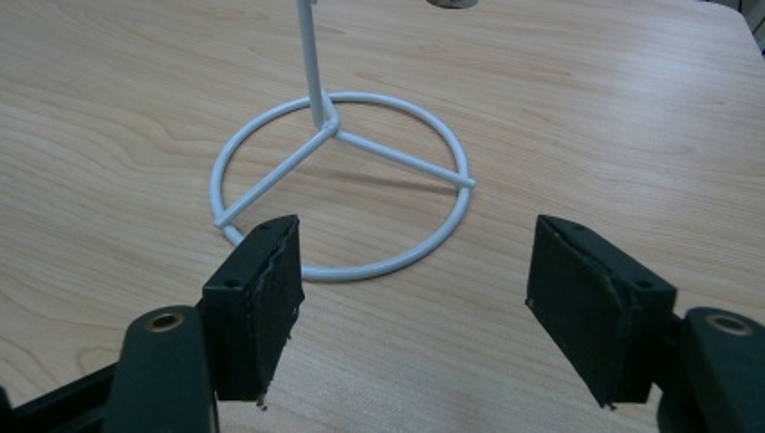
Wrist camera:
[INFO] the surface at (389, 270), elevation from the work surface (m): 0.000
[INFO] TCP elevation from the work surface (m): 0.058
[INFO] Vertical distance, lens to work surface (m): 0.148
